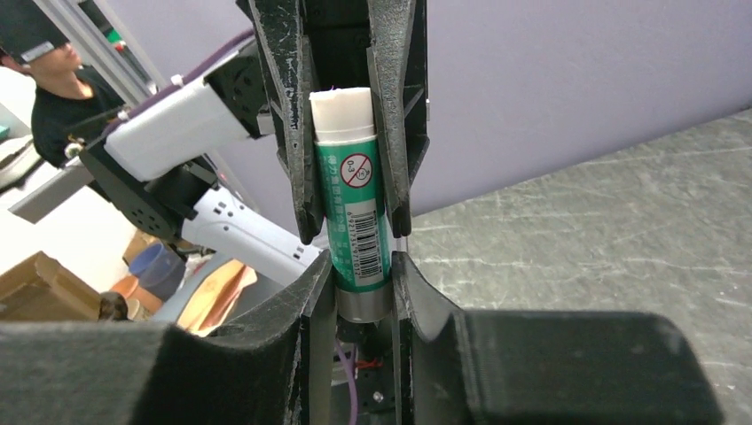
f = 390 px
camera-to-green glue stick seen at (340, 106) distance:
10.5 centimetres
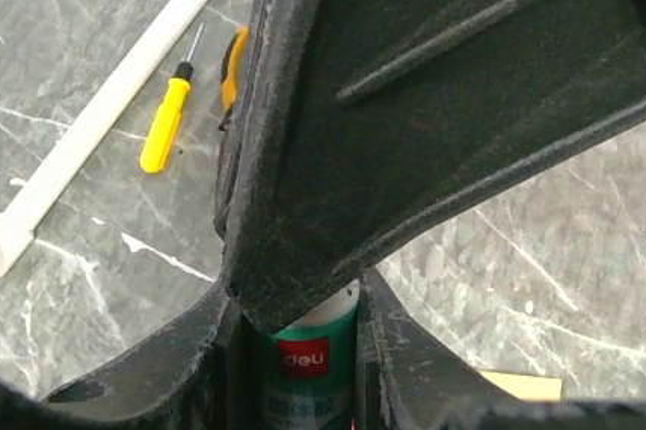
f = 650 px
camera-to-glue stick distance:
12.0 centimetres
